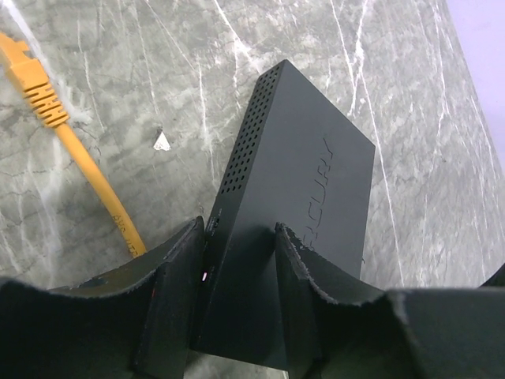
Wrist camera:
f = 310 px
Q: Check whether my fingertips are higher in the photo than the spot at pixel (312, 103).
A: No.
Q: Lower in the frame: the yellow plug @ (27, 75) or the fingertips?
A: The fingertips are lower in the frame.
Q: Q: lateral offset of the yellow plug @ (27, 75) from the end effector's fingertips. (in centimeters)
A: 7.9 centimeters to the left, more or less.
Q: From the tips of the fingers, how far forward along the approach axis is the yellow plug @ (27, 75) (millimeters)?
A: Around 25 millimeters to go.
